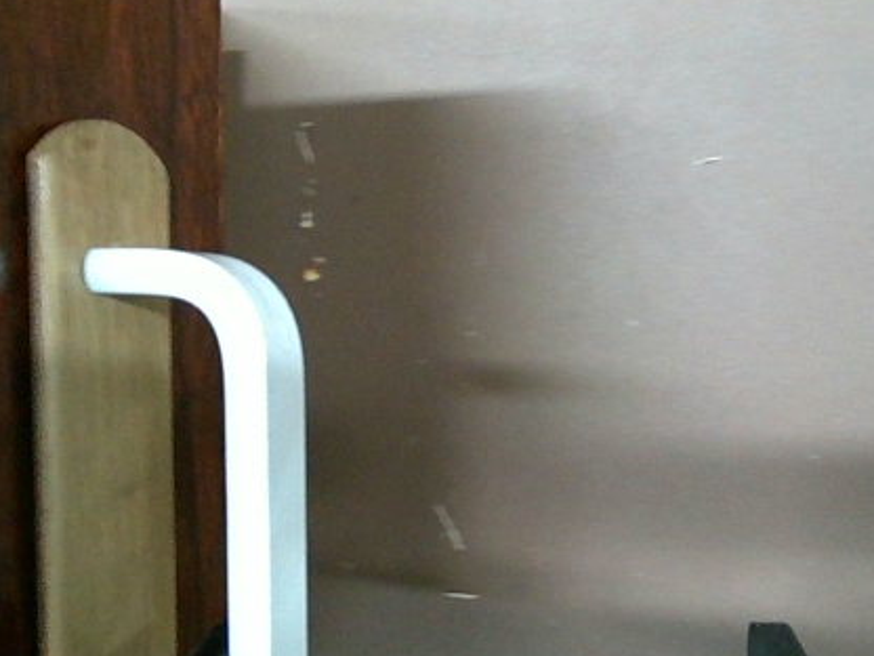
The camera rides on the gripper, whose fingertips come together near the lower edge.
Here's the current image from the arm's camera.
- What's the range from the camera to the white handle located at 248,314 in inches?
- 5.2 inches
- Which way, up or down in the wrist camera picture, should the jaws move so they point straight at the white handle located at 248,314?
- up
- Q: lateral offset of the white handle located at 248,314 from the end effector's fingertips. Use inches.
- 1.6 inches left
